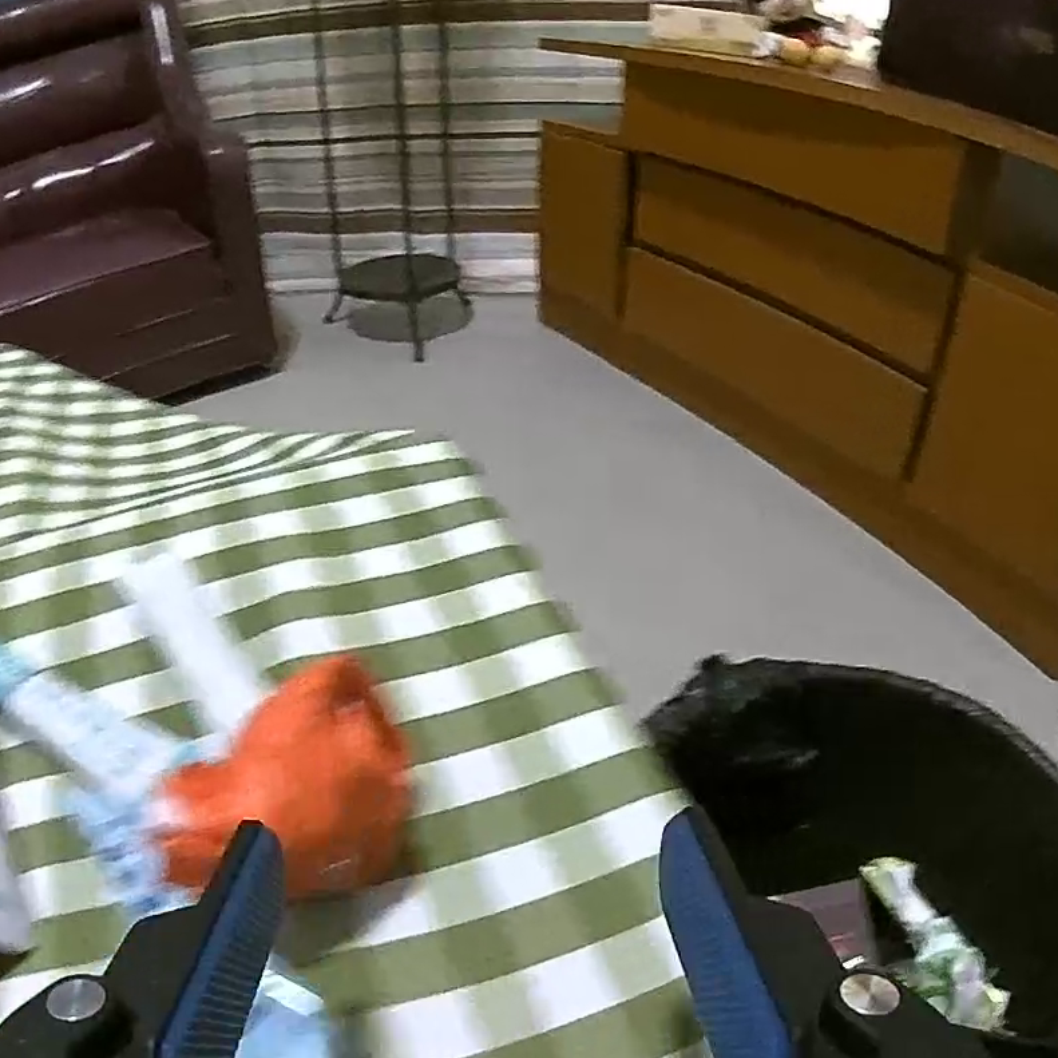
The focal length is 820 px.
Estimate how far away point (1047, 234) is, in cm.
87.1
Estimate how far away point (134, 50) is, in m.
1.52
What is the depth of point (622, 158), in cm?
131.2
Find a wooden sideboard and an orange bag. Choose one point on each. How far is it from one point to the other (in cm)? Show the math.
Wooden sideboard: at (840, 268), depth ≈ 102.8 cm
Orange bag: at (320, 769), depth ≈ 14.8 cm
Gap across the image ≈ 80.1 cm
Depth gap = 102.8 - 14.8 = 88.0 cm
Total distance = √(gap across the image² + depth gap²) = √(80.1² + 88.0²) = 119.0 cm
